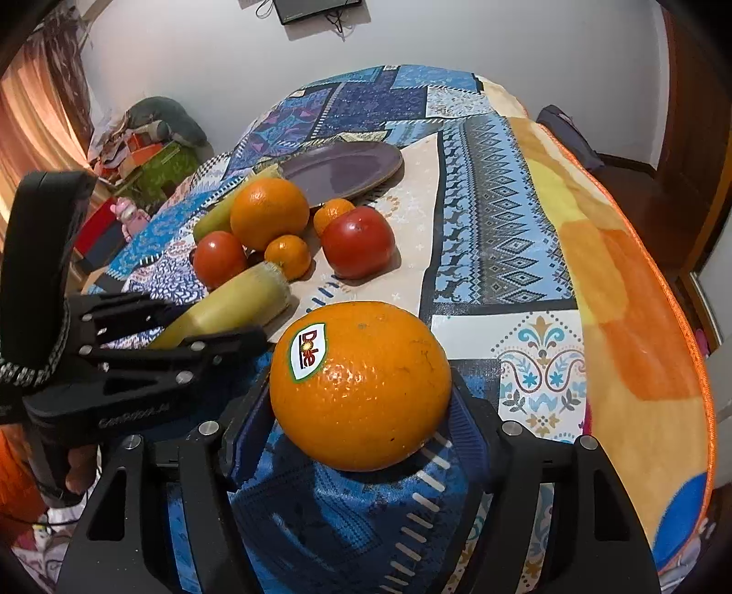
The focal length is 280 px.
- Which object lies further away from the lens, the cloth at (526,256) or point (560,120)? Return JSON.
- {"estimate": "point (560,120)"}
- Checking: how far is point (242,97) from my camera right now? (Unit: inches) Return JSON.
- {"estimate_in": 45.1}
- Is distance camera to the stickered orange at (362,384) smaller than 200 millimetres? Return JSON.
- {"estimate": true}
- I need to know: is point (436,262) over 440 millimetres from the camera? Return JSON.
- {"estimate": false}
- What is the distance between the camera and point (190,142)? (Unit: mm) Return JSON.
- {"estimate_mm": 1255}
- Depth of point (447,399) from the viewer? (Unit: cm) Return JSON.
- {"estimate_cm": 9.1}
